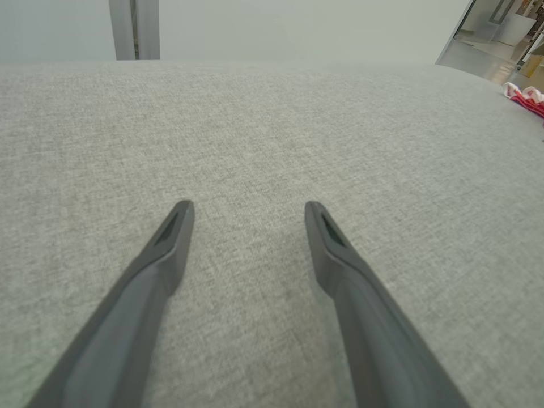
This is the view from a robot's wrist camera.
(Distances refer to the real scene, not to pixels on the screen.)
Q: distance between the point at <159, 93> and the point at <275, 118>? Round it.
8cm
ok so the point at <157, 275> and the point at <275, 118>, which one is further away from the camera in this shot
It's the point at <275, 118>.
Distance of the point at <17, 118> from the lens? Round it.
Looks like 12cm.
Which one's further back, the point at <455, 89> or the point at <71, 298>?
The point at <455, 89>, by depth.
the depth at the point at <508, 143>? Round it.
It's about 23cm away.
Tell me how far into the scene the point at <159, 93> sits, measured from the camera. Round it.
Estimated at 17cm.
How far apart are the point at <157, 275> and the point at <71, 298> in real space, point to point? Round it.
They're about 3cm apart.
